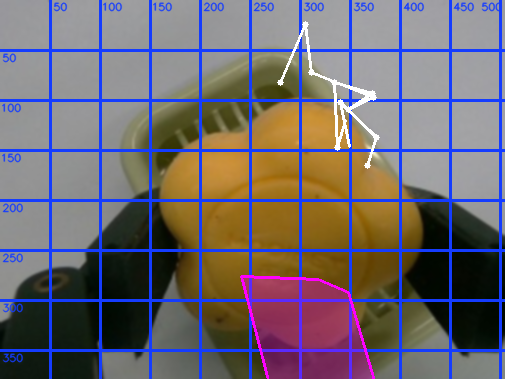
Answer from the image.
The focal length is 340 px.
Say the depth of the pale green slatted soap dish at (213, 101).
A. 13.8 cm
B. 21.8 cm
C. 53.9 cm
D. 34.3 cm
A.
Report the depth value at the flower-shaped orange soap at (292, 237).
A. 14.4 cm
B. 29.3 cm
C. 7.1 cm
C.
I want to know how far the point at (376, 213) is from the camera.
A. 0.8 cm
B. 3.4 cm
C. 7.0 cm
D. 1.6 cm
C.
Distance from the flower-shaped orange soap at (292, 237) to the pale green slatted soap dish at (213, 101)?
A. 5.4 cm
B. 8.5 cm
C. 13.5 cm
B.
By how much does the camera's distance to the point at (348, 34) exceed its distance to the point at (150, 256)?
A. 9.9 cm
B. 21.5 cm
A.
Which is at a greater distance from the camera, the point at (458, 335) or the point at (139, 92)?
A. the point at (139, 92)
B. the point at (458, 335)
A.
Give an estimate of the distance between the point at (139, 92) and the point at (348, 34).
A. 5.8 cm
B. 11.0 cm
B.
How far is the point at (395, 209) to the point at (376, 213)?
0.5 cm.
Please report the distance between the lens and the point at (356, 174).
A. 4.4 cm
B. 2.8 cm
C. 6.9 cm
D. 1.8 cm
C.
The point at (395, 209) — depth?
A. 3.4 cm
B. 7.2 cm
B.
